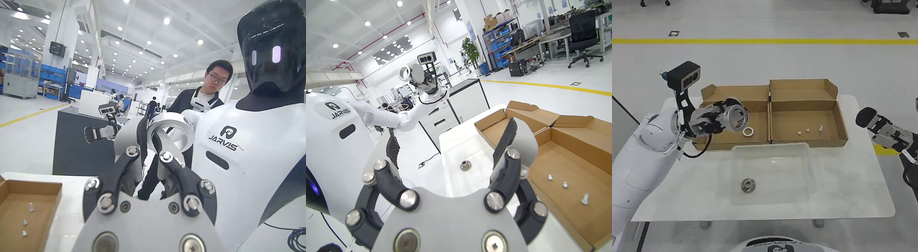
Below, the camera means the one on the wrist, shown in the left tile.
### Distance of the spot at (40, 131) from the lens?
7.9 feet

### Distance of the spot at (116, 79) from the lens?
24.7 feet

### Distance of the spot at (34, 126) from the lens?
8.4 feet

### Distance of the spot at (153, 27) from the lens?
17.8 feet

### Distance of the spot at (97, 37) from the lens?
21.1 feet

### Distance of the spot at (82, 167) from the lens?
4.0 feet

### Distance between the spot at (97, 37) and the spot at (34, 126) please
21.5 feet

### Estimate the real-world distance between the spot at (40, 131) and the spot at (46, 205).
9.3 feet

